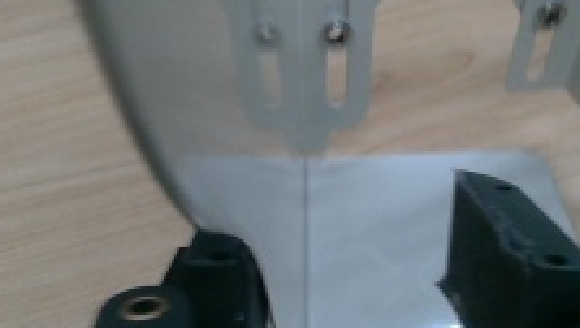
dist the point at x=154, y=292 to the point at x=542, y=95, in cm? Leave out the unit.
20.3
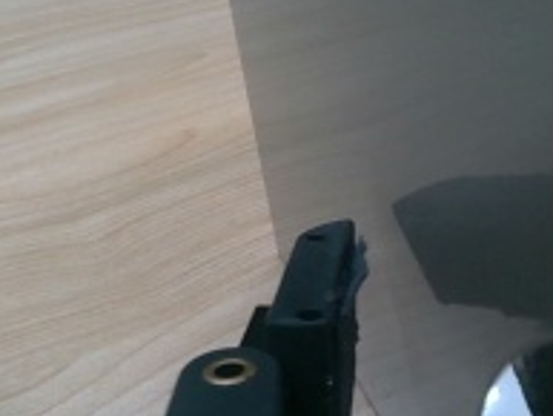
dist the point at x=118, y=164 to the point at x=239, y=380, in cm? Leave out the unit.
19.8
